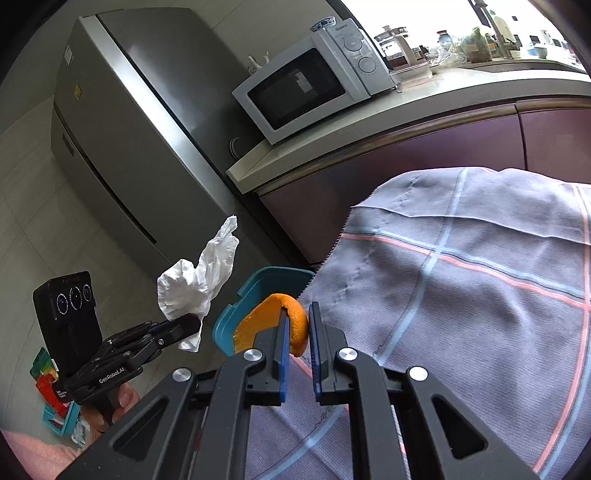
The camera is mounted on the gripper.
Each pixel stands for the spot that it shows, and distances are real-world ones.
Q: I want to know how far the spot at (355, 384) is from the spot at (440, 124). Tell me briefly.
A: They're about 489 mm apart.
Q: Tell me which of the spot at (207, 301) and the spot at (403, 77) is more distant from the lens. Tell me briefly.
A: The spot at (403, 77) is farther.
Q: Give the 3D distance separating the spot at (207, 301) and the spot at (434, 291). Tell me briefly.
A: Around 191 mm.
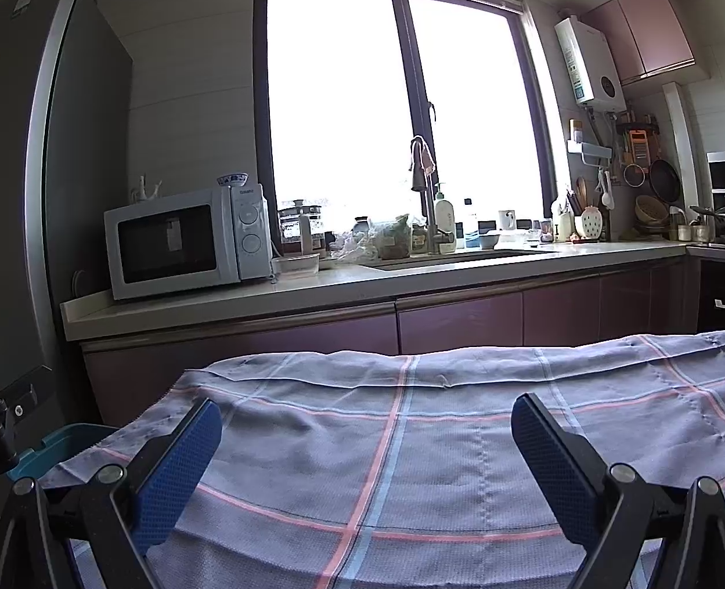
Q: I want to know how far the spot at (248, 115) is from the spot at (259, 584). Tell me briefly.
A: They're about 1350 mm apart.
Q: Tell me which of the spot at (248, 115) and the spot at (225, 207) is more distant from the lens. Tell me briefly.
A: The spot at (248, 115) is farther.
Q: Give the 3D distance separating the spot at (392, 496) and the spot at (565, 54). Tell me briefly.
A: Around 2205 mm.
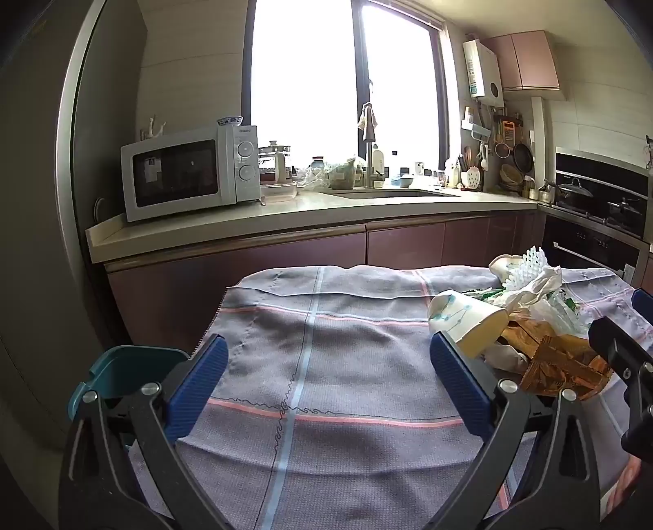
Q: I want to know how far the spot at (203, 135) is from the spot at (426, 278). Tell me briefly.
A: They're about 696 mm apart.
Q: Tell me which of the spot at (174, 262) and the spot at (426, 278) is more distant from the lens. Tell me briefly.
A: The spot at (174, 262) is farther.
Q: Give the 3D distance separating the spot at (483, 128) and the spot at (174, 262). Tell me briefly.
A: Around 2044 mm.
